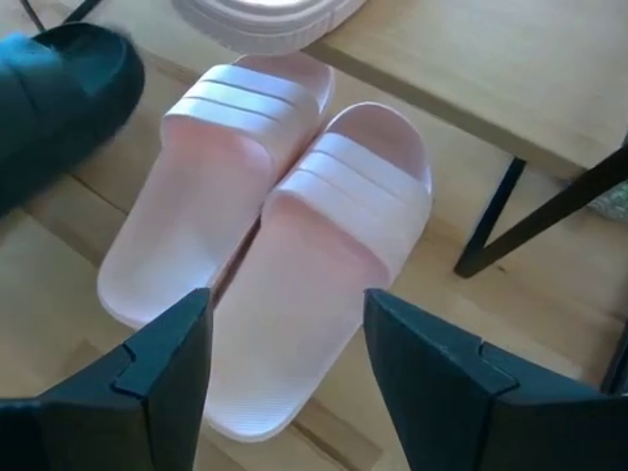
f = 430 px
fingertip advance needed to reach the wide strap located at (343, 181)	16.8 cm
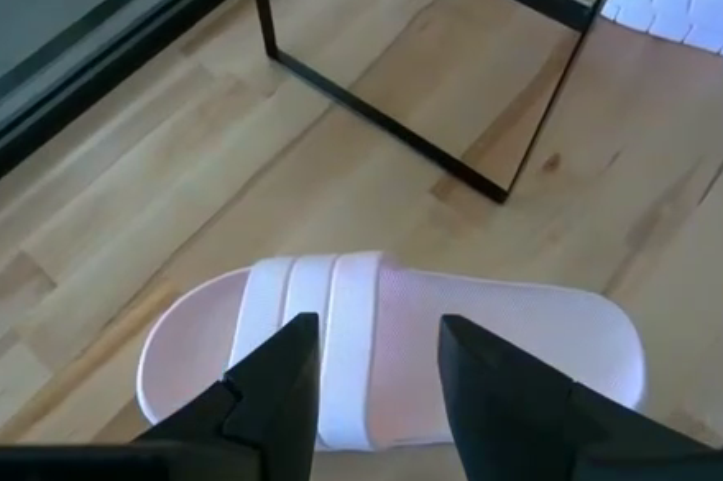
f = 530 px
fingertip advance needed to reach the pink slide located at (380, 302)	13.7 cm
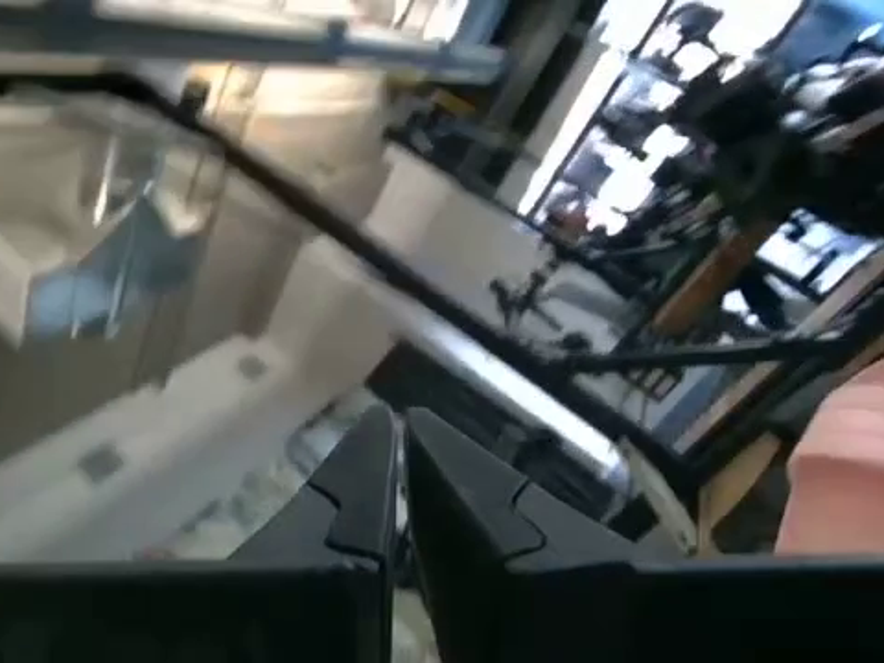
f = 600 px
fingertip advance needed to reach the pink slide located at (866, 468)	22.3 cm
